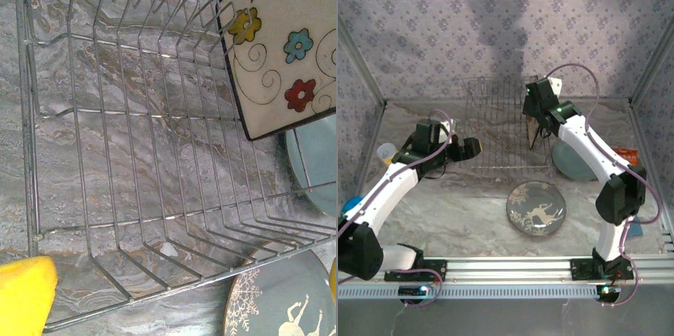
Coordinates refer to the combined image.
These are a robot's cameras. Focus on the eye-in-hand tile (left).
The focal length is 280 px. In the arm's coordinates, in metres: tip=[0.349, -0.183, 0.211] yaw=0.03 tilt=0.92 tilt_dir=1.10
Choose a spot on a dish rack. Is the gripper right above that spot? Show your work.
Dish rack: at (137, 210)
Where the gripper would land: (79, 265)
Gap right in the image ≈ 0.053 m
Gap up in the image ≈ 0.056 m
Image right, in the arm's axes = (cos(yaw), sin(yaw)) = (cos(0.03), sin(0.03)) = (1.000, 0.030)
Image up, in the arm's axes = (-sin(yaw), cos(yaw)) = (-0.030, 1.000)
Move = gap right × image right + gap up × image up = 0.053 × (1.000, 0.030) + 0.056 × (-0.030, 1.000) = (0.051, 0.058) m
Goal = tip + move = (0.349, -0.183) + (0.051, 0.058) = (0.400, -0.125) m
Length of the move = √(0.051² + 0.058²) = 0.077 m
Lined up (within 0.02 m)? 0.077 ≥ 0.02, so no
